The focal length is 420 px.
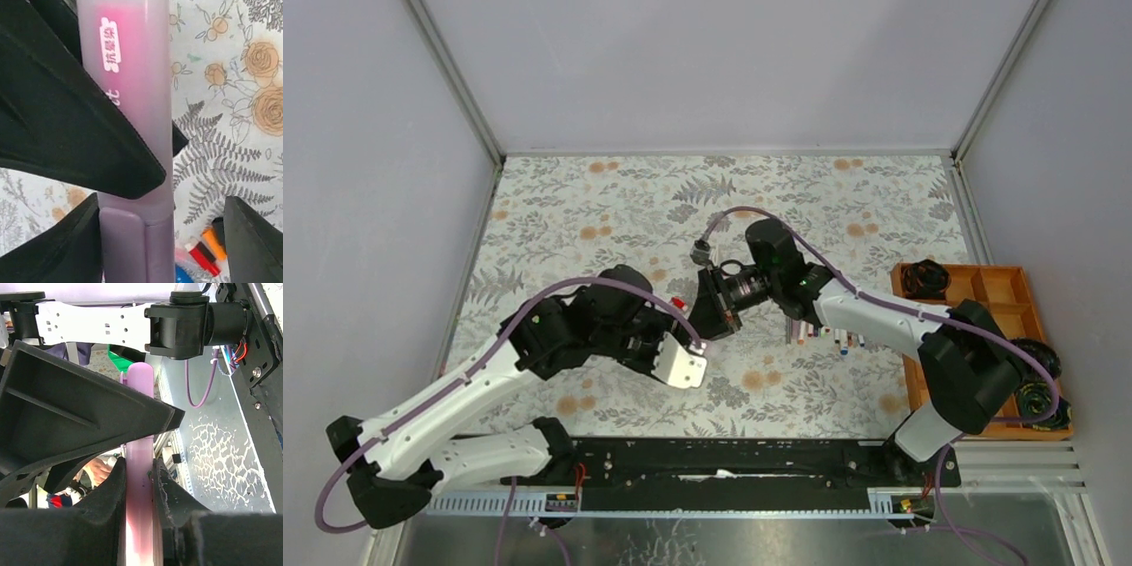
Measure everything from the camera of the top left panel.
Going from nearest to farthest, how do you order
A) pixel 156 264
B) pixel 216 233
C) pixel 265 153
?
1. pixel 156 264
2. pixel 265 153
3. pixel 216 233

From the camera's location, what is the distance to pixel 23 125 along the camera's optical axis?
0.117m

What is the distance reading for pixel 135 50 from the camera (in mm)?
100

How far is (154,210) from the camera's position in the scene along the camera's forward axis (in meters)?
0.118

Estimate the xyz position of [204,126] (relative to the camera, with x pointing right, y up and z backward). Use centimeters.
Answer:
(5.4, 1.2, -35.4)

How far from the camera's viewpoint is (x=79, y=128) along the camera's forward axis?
0.109m

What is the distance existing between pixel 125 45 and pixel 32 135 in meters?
0.038

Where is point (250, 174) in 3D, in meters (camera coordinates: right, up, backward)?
(0.092, -0.028, -0.343)

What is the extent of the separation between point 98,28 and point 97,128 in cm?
2.4

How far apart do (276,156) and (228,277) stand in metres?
0.132

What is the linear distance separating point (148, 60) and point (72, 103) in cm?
2.2

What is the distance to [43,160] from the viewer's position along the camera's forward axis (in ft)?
0.392

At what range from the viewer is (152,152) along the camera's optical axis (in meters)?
0.111

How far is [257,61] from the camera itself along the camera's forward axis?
31.5 cm

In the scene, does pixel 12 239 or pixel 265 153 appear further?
pixel 12 239

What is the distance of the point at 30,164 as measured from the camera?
0.121 m

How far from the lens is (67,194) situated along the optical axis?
464mm

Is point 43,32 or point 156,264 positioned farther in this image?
point 156,264

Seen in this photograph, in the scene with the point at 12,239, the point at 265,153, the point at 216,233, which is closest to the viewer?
the point at 265,153

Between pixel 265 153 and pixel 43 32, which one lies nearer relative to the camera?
pixel 43 32

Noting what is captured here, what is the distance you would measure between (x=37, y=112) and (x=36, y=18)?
0.079 feet

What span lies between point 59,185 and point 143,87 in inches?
14.90

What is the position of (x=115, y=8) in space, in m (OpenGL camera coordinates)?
(-0.006, 0.031, -0.097)
